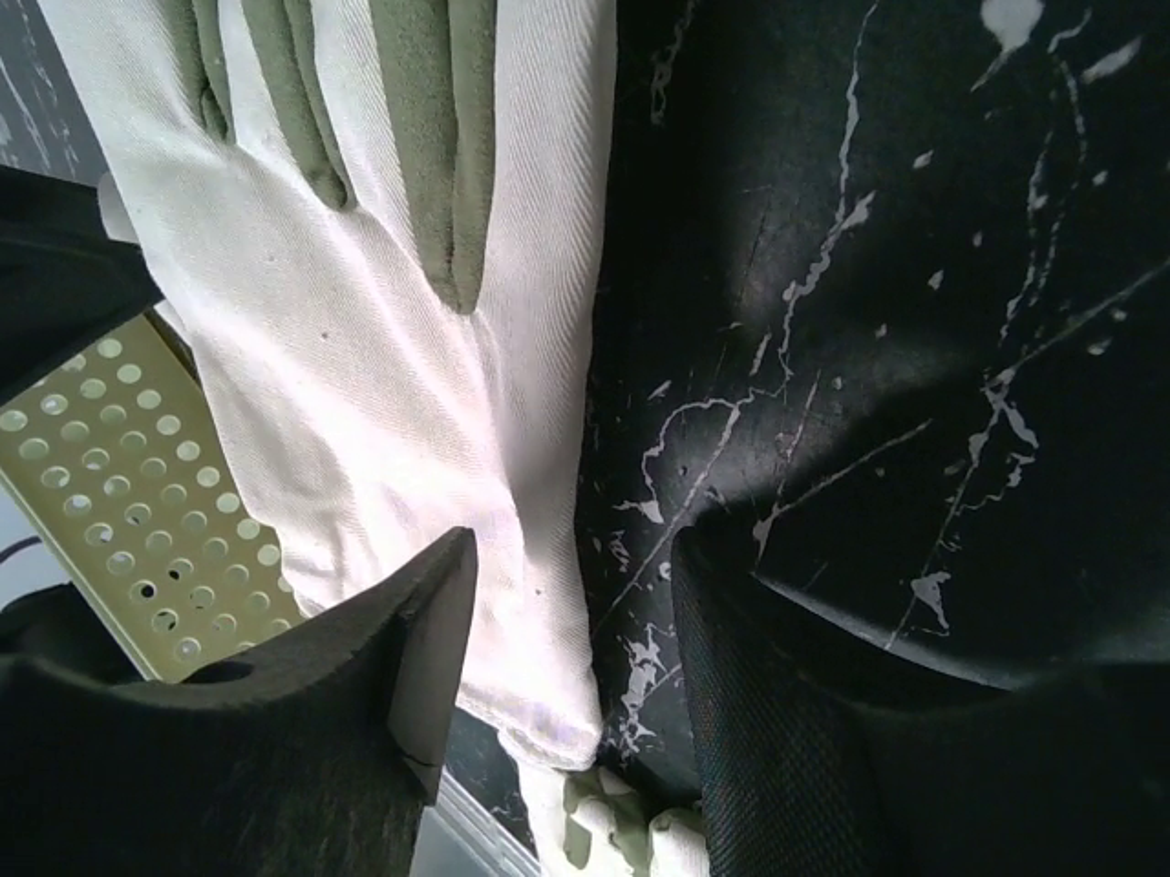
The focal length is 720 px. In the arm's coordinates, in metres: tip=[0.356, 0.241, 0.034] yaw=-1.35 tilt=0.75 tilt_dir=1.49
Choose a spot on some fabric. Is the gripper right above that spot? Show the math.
Fabric: pixel (388, 419)
Where the gripper would land: (574, 540)
Gap right in the image ≈ -0.052 m
Gap up in the image ≈ 0.011 m
Image right, in the arm's axes = (cos(yaw), sin(yaw)) = (cos(-1.35), sin(-1.35)) = (0.219, -0.976)
Image up, in the arm's axes = (-sin(yaw), cos(yaw)) = (0.976, 0.219)
Move = gap right × image right + gap up × image up = -0.052 × (0.219, -0.976) + 0.011 × (0.976, 0.219) = (-0.001, 0.053) m
Target = tip + move = (0.356, 0.241) + (-0.001, 0.053) = (0.355, 0.294) m
Length of the move = √((-0.001)² + 0.053²) = 0.053 m
Lined up (within 0.02 m)? 0.053 ≥ 0.02, so no
